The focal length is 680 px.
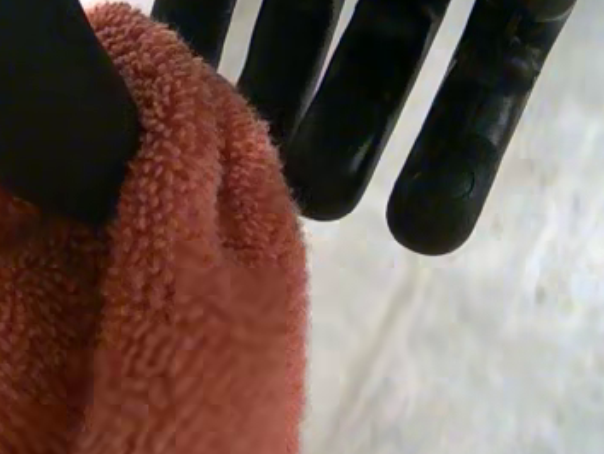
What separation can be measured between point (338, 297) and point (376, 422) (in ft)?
0.476

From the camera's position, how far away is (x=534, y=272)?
0.716 meters

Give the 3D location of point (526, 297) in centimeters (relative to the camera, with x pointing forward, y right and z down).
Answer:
(70.0, 22.2, 7.1)

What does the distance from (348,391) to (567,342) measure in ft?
0.691

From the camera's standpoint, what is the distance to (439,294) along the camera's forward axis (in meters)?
0.720

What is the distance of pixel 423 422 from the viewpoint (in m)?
0.640

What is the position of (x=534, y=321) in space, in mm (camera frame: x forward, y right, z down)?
(683, 225, 93)

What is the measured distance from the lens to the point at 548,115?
0.844 metres

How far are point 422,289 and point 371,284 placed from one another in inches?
2.13

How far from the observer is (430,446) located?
626 mm

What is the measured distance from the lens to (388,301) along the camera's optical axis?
2.379ft

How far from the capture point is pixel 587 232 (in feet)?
2.410

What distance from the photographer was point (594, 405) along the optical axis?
2.049ft

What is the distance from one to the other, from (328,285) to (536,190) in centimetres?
25.4
